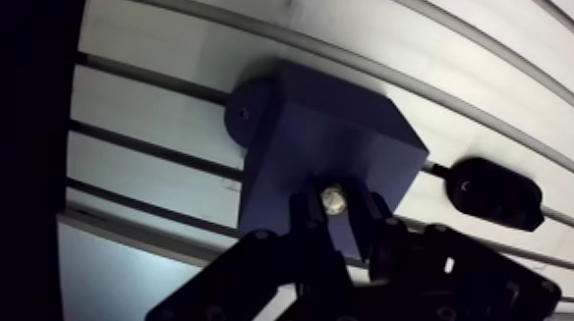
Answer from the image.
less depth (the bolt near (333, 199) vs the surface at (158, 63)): the bolt near (333, 199)
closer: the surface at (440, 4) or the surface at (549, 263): the surface at (440, 4)
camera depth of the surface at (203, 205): 0.269 m
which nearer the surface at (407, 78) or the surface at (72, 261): the surface at (407, 78)
